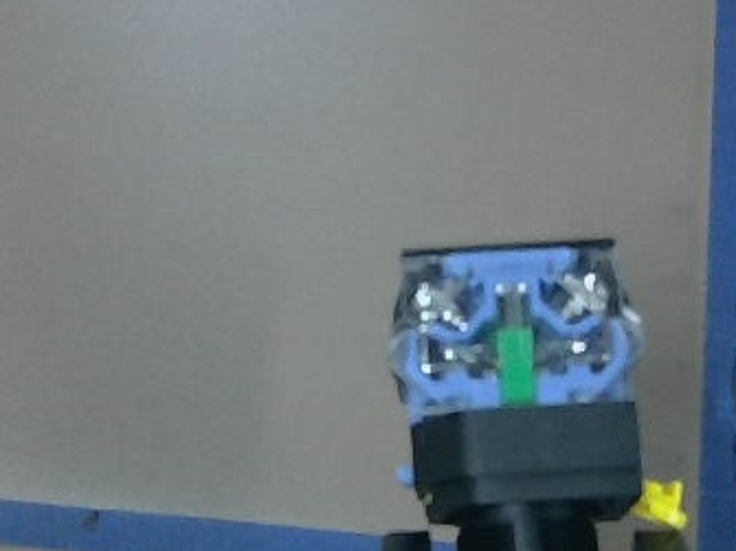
| the spot at pixel (x=572, y=183) distance from viewpoint | 255 mm |
| the spot at pixel (x=436, y=343) depth estimate | 147 mm |
| 3D distance between the spot at pixel (x=572, y=183) and the spot at pixel (x=431, y=457) | 129 mm |
| the spot at pixel (x=220, y=405) z distance from camera | 239 mm |
